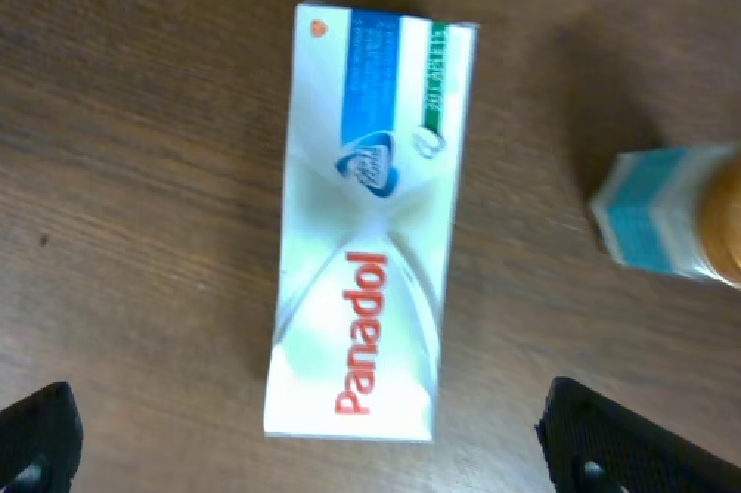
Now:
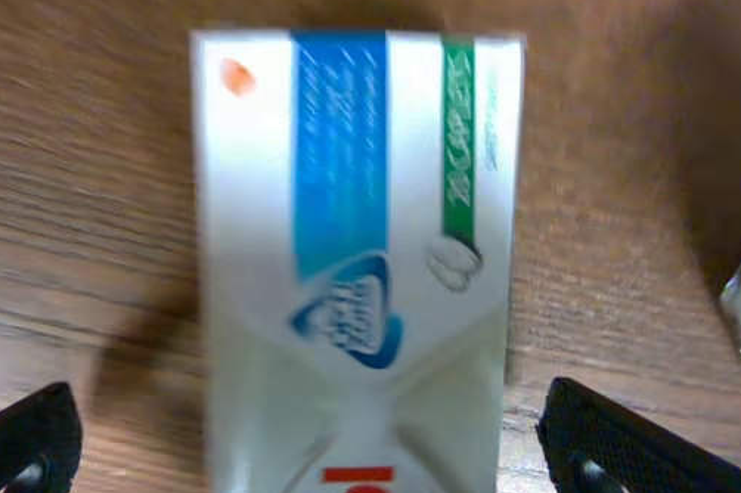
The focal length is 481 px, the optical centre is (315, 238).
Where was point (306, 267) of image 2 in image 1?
[347, 136]
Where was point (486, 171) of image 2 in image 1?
[450, 94]
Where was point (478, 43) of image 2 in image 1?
[451, 25]
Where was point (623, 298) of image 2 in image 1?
[530, 201]
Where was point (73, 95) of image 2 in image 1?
[197, 36]
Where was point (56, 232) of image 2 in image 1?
[177, 123]
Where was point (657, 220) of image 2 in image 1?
[554, 154]
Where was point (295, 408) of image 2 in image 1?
[335, 215]
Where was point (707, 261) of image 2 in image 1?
[584, 184]
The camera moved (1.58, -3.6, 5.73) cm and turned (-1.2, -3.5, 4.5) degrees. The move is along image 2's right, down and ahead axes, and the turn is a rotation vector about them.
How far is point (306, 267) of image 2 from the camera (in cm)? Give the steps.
Match in image 1: (347, 136)
Lens distortion: small
With the camera's turn undone = (347, 136) rotated by (1.2, 3.5, -4.5) degrees = (368, 121)
Disparity in y = 121 − 267 = -146 px
Pixels from centre = 121 − 238 = -117 px
Depth = (focal length × move down − pixels from centre × move ahead) ÷ disparity = (481 × (-3.6) − (-117) × 5.73) ÷ (-146) = (-1731.6 − (-670.41)) ÷ (-146) = -1061.19 ÷ (-146) = 7.3 cm
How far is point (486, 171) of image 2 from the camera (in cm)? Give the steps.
Match in image 1: (450, 94)
Lens distortion: small
With the camera's turn undone = (450, 94) rotated by (1.2, 3.5, -4.5) degrees = (471, 69)
Disparity in y = 69 − 171 = -102 px
Pixels from centre = 69 − 238 = -169 px
Depth = (focal length × move down − pixels from centre × move ahead) ÷ disparity = (481 × (-3.6) − (-169) × 5.73) ÷ (-102) = (-1731.6 − (-968.37)) ÷ (-102) = -763.23 ÷ (-102) = 7.5 cm
